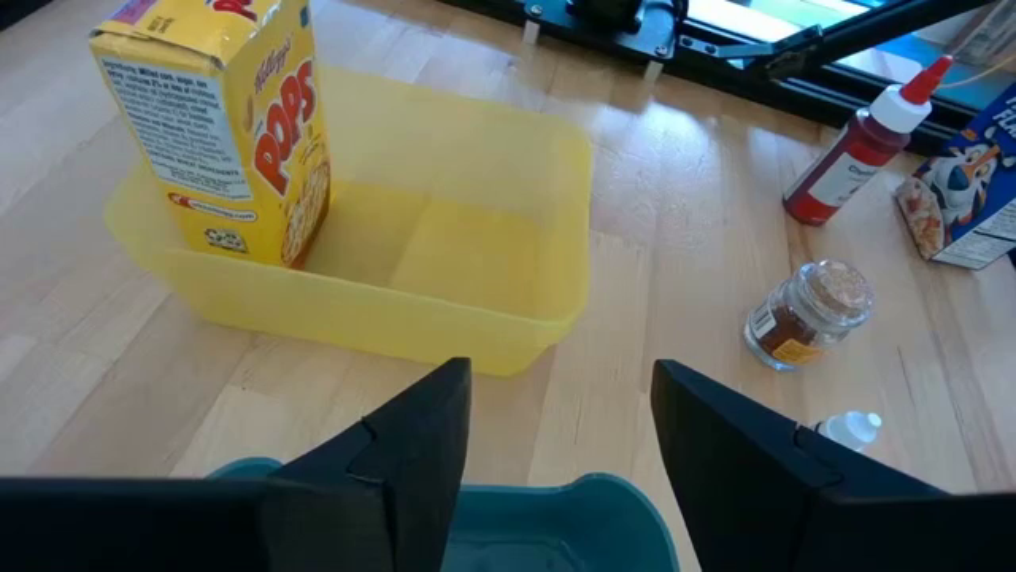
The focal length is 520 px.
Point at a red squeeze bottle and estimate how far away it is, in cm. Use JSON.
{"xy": [873, 137], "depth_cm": 30.5}
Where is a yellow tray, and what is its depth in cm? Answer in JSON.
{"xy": [446, 275], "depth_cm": 28.1}
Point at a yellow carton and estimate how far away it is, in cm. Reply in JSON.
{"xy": [207, 62], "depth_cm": 15.6}
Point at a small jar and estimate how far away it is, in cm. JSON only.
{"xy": [816, 307], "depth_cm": 25.1}
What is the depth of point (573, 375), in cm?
26.2
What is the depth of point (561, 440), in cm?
24.1
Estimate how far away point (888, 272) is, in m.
0.35
